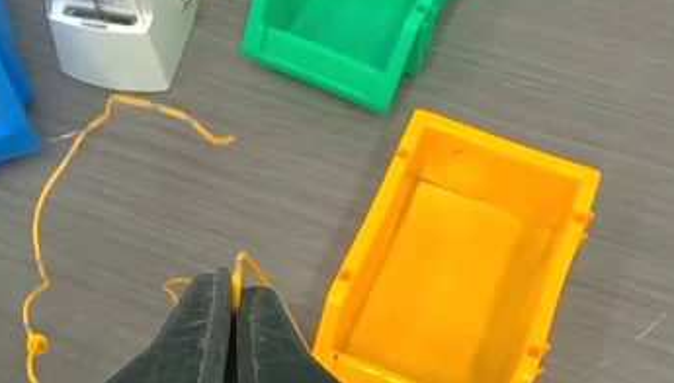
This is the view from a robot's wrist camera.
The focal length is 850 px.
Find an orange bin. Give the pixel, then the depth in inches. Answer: [571, 188], 21 inches
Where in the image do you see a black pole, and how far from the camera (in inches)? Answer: Not in the image
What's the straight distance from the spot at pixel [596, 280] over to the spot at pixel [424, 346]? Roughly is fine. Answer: 5 inches
